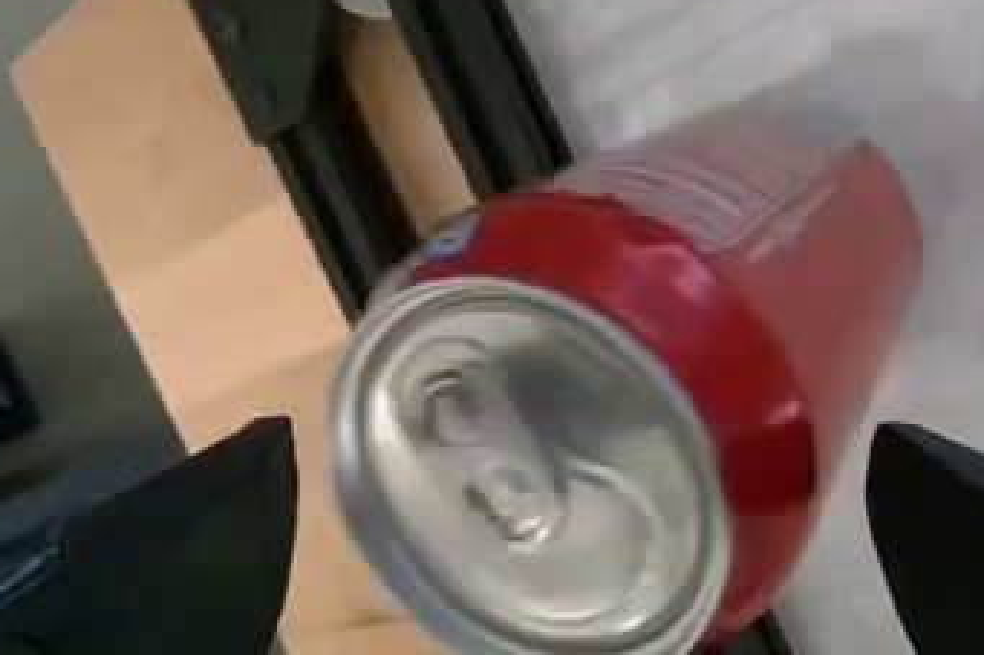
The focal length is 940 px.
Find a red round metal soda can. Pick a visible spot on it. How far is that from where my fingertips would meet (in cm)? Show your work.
Where the fingertips would meet: pixel (556, 471), depth ≈ 11.0 cm
Red round metal soda can: pixel (621, 414), depth ≈ 10.3 cm
Forward = object depth − fingertip depth = 10.3 − 11.0 = -0.7 cm
Right of the fingertips ≈ 0.7 cm
Down from the fingertips ≈ -0.7 cm
Distance = √(forward² + right² + down²) = √((-0.7)² + 0.7² + (-0.7)²) = 1.2 cm
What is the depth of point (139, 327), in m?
0.326
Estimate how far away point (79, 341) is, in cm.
173.1
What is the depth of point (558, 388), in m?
0.106
